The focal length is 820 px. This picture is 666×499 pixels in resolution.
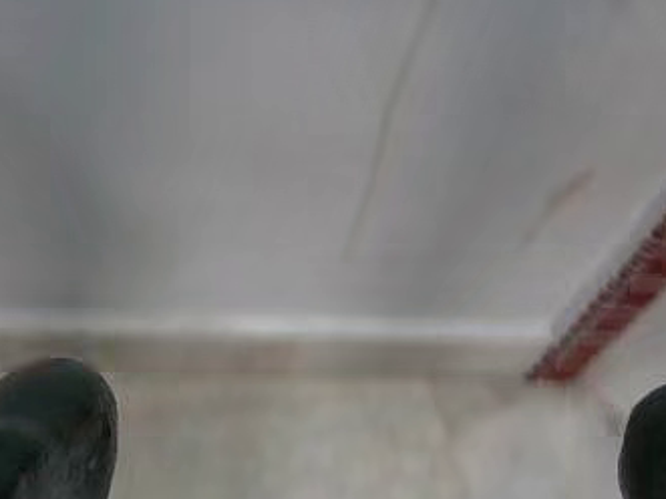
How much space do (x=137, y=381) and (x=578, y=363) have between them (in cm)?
48.8

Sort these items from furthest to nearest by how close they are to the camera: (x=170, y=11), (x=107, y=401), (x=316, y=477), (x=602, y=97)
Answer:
(x=316, y=477) → (x=602, y=97) → (x=170, y=11) → (x=107, y=401)

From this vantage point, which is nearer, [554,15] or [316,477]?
[554,15]

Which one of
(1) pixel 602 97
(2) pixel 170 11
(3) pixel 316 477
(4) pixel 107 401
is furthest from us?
(3) pixel 316 477

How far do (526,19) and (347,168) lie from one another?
175 millimetres

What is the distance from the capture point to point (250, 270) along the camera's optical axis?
761mm

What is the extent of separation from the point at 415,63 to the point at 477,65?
0.046m

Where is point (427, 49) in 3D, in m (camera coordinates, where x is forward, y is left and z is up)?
(0.583, -0.064, 0.136)

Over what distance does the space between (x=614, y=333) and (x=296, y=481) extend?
37.6cm

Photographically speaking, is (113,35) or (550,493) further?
(550,493)

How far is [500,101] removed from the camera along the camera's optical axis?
0.631 m

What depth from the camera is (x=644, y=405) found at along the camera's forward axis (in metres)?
0.101

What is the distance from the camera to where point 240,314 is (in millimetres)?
807

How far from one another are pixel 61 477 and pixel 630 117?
652mm

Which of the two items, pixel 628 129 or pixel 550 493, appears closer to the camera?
pixel 628 129

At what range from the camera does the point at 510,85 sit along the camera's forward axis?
24.38 inches

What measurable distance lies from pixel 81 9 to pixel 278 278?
32.7 centimetres

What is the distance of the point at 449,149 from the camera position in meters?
0.666

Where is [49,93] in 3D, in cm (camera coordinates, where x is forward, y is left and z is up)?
(56.4, 19.2, 10.4)

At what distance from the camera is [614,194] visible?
741 millimetres

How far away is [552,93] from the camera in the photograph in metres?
0.630

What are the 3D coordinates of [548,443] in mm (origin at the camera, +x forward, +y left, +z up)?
(908, -241, -219)

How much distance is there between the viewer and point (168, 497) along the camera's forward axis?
76.8cm
